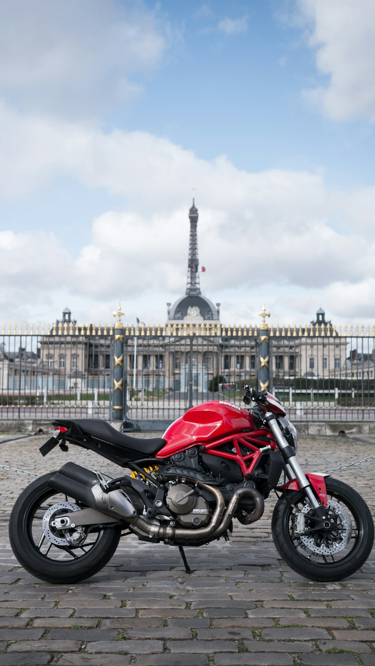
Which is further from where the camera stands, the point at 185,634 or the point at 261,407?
the point at 261,407

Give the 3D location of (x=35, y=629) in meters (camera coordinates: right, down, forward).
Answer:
(-0.77, 1.50, 3.08)

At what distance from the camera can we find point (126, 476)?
3908 mm

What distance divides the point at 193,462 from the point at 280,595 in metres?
0.93

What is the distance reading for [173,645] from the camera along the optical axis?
289 centimetres

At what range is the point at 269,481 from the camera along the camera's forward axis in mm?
3750

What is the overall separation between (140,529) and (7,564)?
1237 mm

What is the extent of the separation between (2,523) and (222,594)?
271 centimetres

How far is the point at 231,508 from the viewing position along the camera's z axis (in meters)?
3.70

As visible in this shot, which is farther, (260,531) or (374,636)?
(260,531)

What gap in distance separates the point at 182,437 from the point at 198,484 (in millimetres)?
307

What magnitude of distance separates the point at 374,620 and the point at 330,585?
66 cm

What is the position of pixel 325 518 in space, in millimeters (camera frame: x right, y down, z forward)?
(873, 1172, 3840)

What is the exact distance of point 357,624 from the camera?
3.15 metres

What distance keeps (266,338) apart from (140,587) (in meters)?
12.3

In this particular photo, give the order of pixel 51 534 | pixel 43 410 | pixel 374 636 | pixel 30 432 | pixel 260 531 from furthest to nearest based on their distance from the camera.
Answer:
pixel 43 410 → pixel 30 432 → pixel 260 531 → pixel 51 534 → pixel 374 636

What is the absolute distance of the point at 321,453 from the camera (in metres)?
11.3

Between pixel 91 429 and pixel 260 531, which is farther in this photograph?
pixel 260 531

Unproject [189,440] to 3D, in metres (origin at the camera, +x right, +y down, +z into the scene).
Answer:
(0.01, 0.68, 3.83)

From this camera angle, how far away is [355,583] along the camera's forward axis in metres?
3.89

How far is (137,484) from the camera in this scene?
383 cm

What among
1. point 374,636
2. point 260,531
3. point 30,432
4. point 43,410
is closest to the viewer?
point 374,636

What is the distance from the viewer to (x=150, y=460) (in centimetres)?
385
